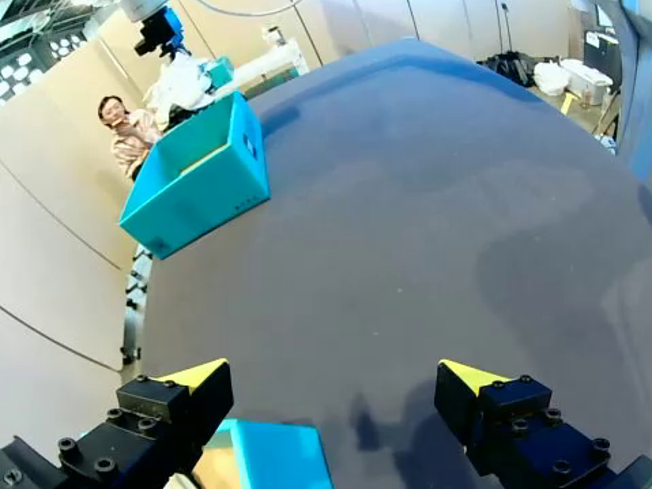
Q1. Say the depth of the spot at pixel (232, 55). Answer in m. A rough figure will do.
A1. 1.95 m

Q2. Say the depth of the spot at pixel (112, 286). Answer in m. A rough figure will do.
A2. 1.67 m

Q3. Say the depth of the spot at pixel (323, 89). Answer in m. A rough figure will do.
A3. 0.79 m

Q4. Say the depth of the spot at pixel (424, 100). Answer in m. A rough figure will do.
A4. 0.57 m

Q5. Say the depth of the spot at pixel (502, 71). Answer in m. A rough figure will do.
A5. 1.71 m

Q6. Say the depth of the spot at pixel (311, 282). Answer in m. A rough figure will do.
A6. 0.40 m

